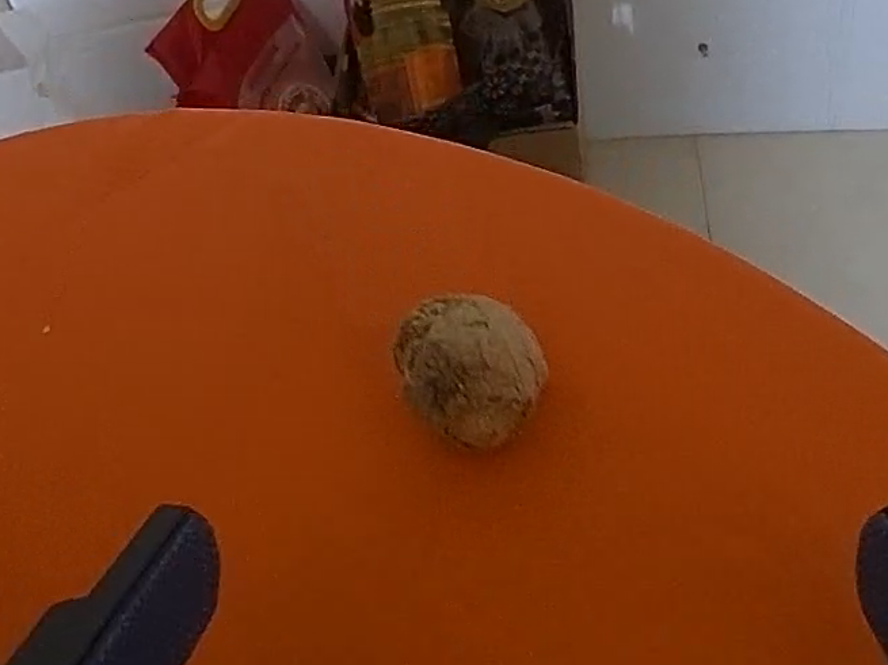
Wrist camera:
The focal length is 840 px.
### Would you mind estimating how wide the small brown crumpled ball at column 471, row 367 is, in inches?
1.0

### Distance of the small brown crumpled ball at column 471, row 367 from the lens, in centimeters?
12.2

